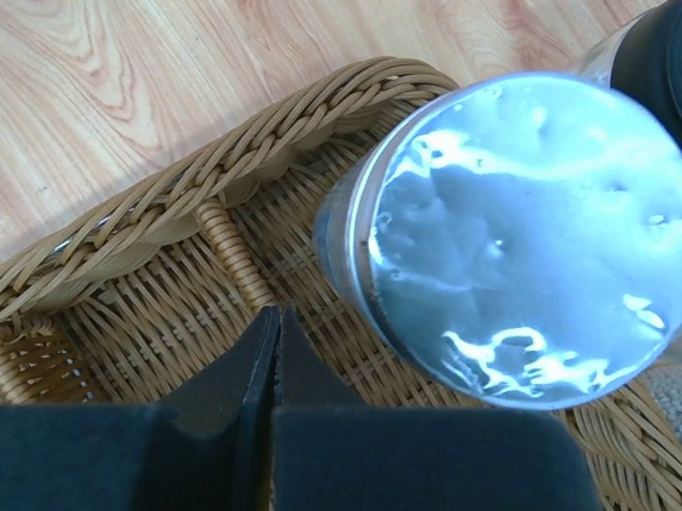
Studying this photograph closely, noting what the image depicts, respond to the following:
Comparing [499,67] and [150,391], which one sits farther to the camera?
[499,67]

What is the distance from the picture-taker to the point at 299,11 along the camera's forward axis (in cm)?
24.3

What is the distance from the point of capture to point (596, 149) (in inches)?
3.38

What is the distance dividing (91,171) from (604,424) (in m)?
0.246

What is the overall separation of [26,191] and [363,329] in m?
0.169

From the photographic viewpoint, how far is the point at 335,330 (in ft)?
0.770

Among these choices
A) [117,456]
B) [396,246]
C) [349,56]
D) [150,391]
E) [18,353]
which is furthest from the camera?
[349,56]

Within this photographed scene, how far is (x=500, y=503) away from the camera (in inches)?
1.21

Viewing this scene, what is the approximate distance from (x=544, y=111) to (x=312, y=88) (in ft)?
0.358

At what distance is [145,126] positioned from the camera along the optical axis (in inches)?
9.16

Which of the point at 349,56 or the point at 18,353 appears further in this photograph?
the point at 349,56

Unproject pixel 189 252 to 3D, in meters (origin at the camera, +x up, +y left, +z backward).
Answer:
(0.001, 0.069, -0.229)

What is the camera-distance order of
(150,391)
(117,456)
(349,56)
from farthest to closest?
(349,56) → (150,391) → (117,456)

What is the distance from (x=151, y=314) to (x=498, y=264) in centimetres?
17.9

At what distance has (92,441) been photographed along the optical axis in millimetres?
31

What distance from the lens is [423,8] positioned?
0.251 m

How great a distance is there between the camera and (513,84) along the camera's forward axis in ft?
0.279

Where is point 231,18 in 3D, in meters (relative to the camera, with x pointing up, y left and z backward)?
(0.113, 0.052, -0.239)

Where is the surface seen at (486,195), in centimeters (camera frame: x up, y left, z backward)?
(1.0, -2.3, -8.4)

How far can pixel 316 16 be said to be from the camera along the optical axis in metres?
0.244

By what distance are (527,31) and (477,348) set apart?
223mm

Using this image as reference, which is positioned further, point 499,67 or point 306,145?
point 499,67
